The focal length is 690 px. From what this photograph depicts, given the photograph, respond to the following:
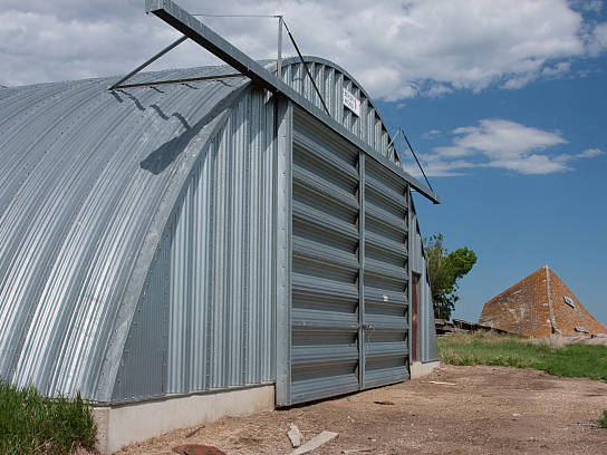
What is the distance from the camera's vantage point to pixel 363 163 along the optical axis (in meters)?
14.4

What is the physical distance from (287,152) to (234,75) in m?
1.50

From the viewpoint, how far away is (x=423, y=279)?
19.1m

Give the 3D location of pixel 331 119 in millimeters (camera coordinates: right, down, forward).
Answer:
(534, -2017, 12868)

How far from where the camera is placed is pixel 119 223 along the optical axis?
27.6ft

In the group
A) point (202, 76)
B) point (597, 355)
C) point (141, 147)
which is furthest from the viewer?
point (597, 355)

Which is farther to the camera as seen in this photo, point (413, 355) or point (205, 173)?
point (413, 355)

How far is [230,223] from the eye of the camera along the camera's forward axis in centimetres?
991

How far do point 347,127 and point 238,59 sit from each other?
570 cm

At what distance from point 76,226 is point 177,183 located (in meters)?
1.36

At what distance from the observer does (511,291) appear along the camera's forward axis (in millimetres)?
41176

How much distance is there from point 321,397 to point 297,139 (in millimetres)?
4451

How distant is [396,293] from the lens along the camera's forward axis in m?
16.5

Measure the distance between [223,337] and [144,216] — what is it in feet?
6.93

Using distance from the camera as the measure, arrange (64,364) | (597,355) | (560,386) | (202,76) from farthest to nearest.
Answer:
(597,355), (560,386), (202,76), (64,364)

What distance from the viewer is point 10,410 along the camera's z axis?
6.57 metres

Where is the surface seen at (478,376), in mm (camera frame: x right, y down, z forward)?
(4763, 4062, 18675)

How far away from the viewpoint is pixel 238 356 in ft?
32.1

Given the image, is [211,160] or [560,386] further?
[560,386]

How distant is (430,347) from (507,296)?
933 inches

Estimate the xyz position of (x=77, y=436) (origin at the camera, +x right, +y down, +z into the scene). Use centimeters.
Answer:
(-223, 207, 684)

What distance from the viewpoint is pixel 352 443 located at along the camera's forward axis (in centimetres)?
862

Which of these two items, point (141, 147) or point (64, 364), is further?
point (141, 147)
